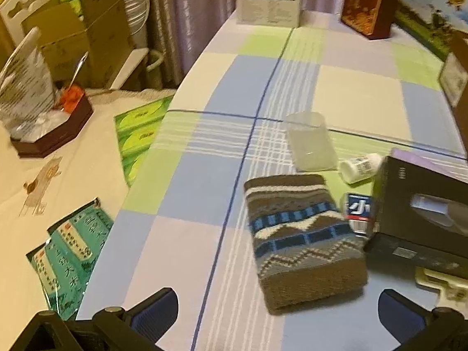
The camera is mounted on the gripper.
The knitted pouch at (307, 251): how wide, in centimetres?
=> 8.7
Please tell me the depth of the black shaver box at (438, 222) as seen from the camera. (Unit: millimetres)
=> 231
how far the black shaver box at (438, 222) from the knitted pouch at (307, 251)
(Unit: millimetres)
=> 114
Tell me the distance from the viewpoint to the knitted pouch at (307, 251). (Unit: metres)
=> 0.256
